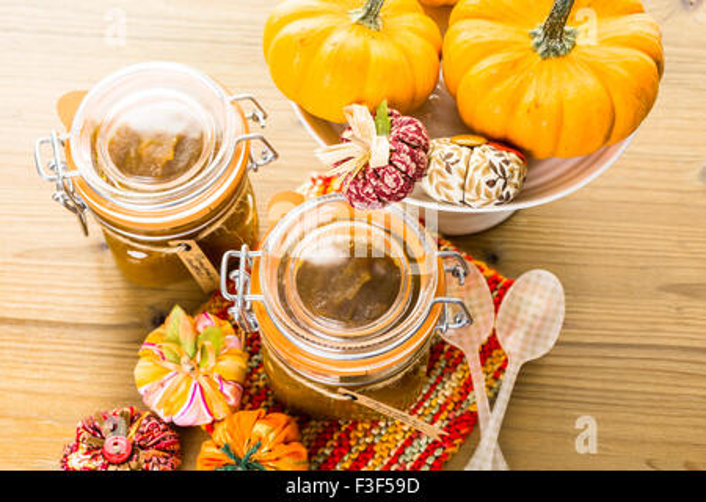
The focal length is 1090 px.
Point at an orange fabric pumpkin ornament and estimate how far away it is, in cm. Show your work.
Location: (253, 444)
Endpoints: (201, 446), (300, 443)
Apparent size = √((300 − 201)² + (446 − 443)²) = 99 px
True size ≈ 5.5 cm
Distance from the camera = focal length × true size ÷ apparent size = 1090 × 5.5 ÷ 99 = 60.6 cm
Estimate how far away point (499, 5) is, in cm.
57.9
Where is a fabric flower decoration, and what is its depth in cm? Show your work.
Location: (192, 369)
Endpoints: (176, 424), (209, 314)
Apparent size = √((209 − 176)² + (424 − 314)²) = 115 px
True size ≈ 6.5 cm
Distance from the camera = focal length × true size ÷ apparent size = 1090 × 6.5 ÷ 115 = 61.6 cm
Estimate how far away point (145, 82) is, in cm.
60.1
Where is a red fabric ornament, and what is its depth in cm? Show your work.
Location: (123, 443)
Endpoints: (65, 447), (178, 441)
Apparent size = √((178 − 65)² + (447 − 441)²) = 113 px
True size ≈ 6.4 cm
Distance from the camera = focal length × true size ÷ apparent size = 1090 × 6.4 ÷ 113 = 61.7 cm
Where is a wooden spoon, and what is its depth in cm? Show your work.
Location: (476, 341)
Endpoints: (471, 264), (496, 468)
Apparent size = √((496 − 471)² + (468 − 264)²) = 206 px
True size ≈ 12.1 cm
Distance from the camera = focal length × true size ÷ apparent size = 1090 × 12.1 ÷ 206 = 64.0 cm
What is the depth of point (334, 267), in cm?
56.7
